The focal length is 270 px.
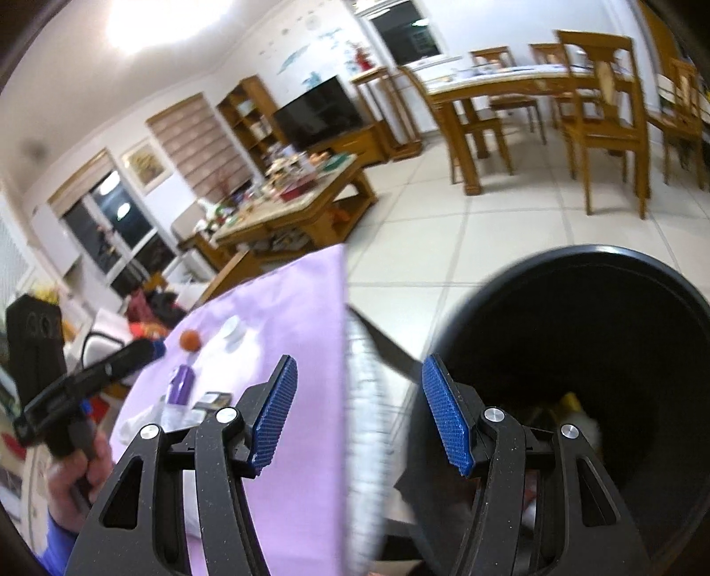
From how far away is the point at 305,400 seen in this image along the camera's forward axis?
0.729ft

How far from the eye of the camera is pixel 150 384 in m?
0.395

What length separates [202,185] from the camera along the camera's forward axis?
3.293m

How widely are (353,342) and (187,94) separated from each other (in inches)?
191.39

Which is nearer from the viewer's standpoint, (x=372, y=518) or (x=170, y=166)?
(x=372, y=518)

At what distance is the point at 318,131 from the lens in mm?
3118

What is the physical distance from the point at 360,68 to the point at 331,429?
3.745 metres

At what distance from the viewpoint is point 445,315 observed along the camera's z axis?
114.8cm

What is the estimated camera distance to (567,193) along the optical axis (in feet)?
4.223

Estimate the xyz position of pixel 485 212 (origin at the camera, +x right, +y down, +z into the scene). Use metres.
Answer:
(0.798, -0.524, 1.521)

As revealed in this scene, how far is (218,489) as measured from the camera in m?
0.045

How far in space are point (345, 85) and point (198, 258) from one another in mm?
2785

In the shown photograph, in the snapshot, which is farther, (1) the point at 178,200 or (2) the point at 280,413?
(1) the point at 178,200

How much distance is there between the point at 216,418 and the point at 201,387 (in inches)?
12.50

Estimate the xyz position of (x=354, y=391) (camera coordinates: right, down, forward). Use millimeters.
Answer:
(-2, 74, 208)

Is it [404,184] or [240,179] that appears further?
[240,179]

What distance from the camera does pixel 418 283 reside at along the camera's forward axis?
4.455ft

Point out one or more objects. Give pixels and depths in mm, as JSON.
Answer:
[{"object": "wooden coffee table", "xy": [293, 204], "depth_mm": 1728}, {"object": "black trash bin", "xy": [590, 275], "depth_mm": 176}, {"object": "purple bottle", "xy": [181, 383], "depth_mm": 311}, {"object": "tiled floor", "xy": [510, 239], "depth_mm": 1272}]
